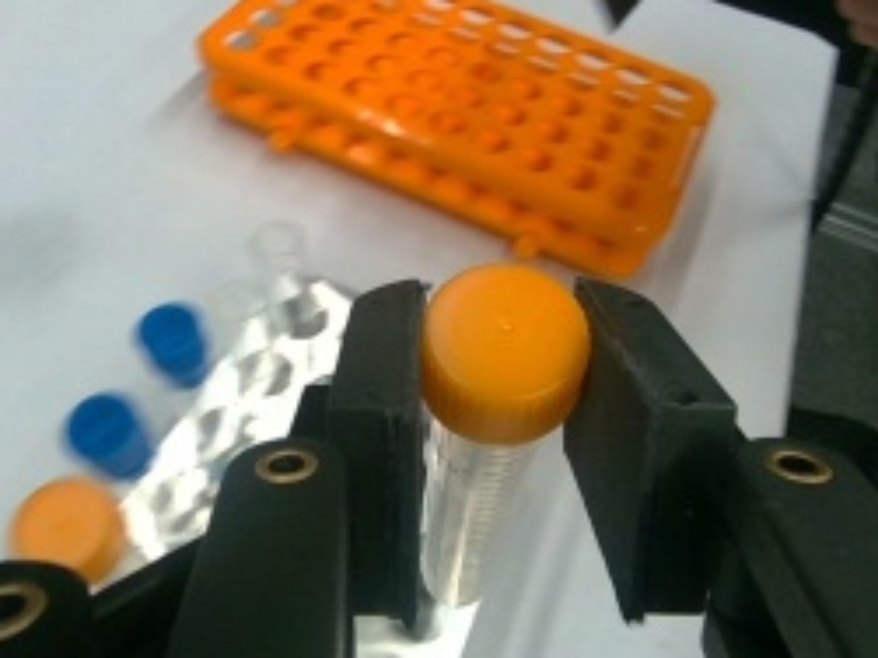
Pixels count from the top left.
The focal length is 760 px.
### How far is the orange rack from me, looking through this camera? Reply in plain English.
Seen from the camera, the orange rack lies at a depth of 37.2cm.

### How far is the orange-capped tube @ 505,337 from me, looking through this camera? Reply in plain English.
Seen from the camera, the orange-capped tube @ 505,337 lies at a depth of 9.4cm.

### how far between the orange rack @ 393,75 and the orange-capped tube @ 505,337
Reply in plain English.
The orange rack @ 393,75 and the orange-capped tube @ 505,337 are 30.1cm apart.

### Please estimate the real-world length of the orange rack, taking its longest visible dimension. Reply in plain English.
Judging from the image, the orange rack is about 23.8cm long.

